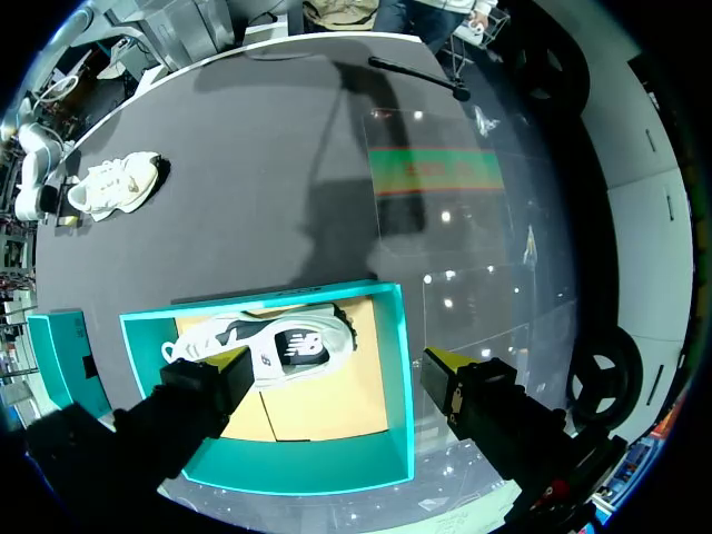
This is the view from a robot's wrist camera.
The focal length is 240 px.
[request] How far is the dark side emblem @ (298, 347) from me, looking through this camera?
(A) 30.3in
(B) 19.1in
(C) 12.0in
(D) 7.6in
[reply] (C)
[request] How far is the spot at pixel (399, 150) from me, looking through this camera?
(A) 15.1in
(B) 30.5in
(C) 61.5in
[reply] (A)
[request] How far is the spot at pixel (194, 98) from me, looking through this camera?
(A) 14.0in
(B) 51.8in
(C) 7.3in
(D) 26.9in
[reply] (A)
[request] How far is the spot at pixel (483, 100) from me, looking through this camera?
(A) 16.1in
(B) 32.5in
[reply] (A)
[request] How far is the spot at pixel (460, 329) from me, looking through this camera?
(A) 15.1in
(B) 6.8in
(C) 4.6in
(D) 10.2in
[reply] (A)
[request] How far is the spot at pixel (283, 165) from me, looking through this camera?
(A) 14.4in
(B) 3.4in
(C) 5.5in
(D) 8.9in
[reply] (A)
